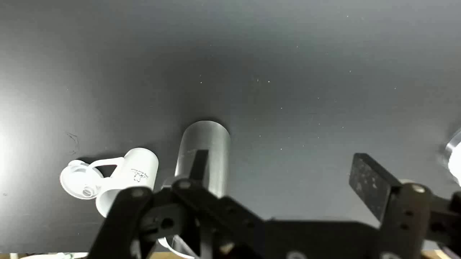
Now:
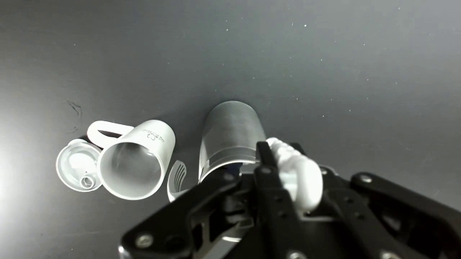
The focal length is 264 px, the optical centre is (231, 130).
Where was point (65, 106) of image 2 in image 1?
[64, 136]
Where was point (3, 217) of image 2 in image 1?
[20, 211]
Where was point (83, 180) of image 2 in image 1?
[84, 190]
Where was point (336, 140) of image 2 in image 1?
[291, 165]
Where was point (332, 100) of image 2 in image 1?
[289, 137]
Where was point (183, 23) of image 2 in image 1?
[162, 76]
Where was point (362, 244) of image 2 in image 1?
on the gripper
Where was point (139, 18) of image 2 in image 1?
[123, 70]
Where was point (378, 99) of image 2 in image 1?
[327, 137]
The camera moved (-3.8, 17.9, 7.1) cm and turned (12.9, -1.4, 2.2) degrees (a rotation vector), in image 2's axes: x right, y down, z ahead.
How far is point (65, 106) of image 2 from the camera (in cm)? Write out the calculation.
Match in image 1: (64, 136)
Lens distortion: small
With the camera's turn undone = (64, 136) rotated by (-12.9, 1.4, -2.2) degrees = (69, 203)
Disparity in y = 203 - 106 = 97 px
Pixels from centre = 203 - 130 = 73 px
Depth = (focal length * move down - pixels from centre * move ahead) / disparity = (264 * 17.9 - 73 * 7.1) / 97 = (4725.6 - 518.3) / 97 = 4207.3 / 97 = 43.4 cm
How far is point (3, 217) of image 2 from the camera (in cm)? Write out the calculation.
Match in image 1: (20, 211)
Lens distortion: small
With the camera's turn undone = (20, 211) rotated by (-12.9, 1.4, -2.2) degrees = (14, 289)
Disparity in y = 289 - 217 = 72 px
Pixels from centre = 289 - 130 = 159 px
Depth = (focal length * move down - pixels from centre * move ahead) / disparity = (264 * 17.9 - 159 * 7.1) / 72 = (4725.6 - 1128.9) / 72 = 3596.7 / 72 = 50.0 cm
